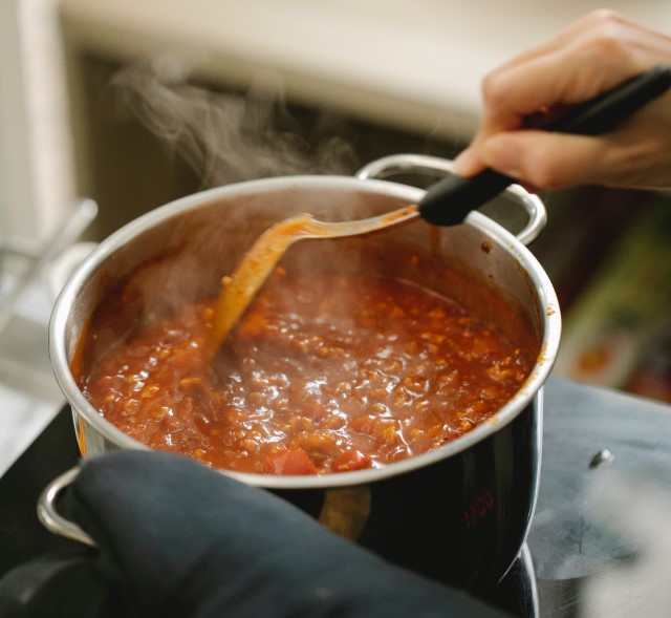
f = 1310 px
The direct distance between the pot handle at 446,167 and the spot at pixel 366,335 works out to 10 cm.
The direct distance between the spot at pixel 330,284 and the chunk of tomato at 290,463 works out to 18 cm.
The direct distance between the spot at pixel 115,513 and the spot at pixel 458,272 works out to 27 cm.
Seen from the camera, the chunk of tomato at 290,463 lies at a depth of 60 cm.
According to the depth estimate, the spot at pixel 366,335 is 72 cm from the camera.
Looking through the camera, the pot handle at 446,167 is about 68 cm away.
